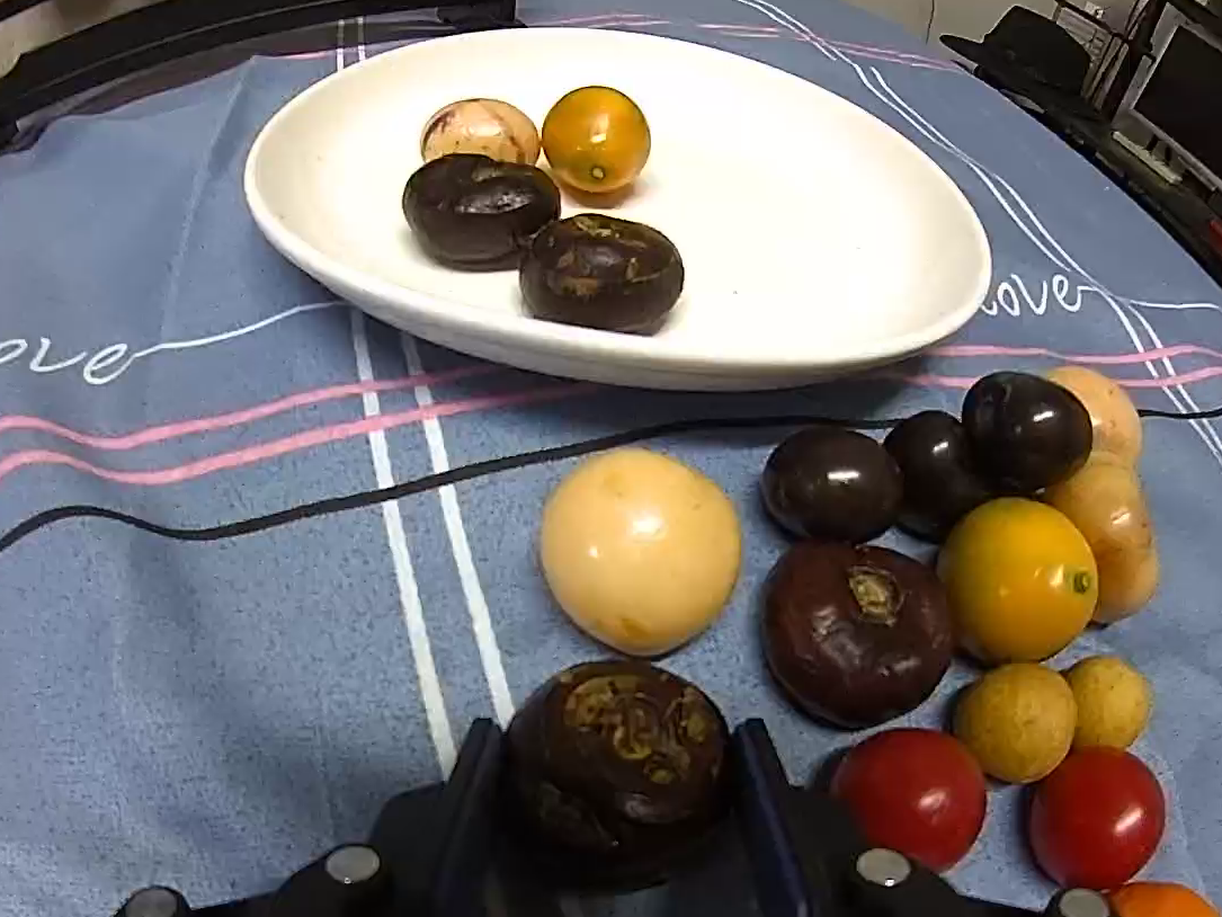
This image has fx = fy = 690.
Okay, so there's the pale round fruit at pixel (639, 551). Is the white oval plate at pixel (841, 183) closer to the camera than that, or farther?
(a) farther
(b) closer
(a) farther
In which direction, left or right, would the white oval plate at pixel (841, 183) need to slide to be horizontally centred in this wrist-camera image?
(a) left
(b) right
(a) left
which way does the white oval plate at pixel (841, 183) move in the image to get to the pale round fruit at pixel (639, 551), up or down?
(a) up
(b) down
(b) down
Against the white oval plate at pixel (841, 183), is the pale round fruit at pixel (639, 551) positioned right or left in this shot?
(a) right
(b) left
(b) left
From what you can see, is the pale round fruit at pixel (639, 551) narrow enough to fit between fingers opened to 90 mm?
(a) Yes
(b) No
(a) Yes
